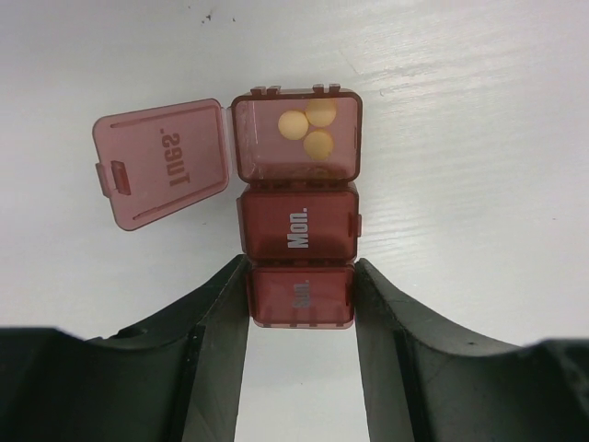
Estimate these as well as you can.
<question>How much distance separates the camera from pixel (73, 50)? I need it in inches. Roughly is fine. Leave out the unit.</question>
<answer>6</answer>
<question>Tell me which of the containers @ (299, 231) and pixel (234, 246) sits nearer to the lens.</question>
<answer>containers @ (299, 231)</answer>
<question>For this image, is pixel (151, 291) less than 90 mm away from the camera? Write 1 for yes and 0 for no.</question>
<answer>0</answer>
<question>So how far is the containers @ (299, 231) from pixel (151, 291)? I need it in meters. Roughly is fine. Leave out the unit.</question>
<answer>0.11</answer>
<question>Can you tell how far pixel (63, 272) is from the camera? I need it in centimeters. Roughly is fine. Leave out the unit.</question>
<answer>19</answer>
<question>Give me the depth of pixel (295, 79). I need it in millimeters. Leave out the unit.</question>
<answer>145</answer>
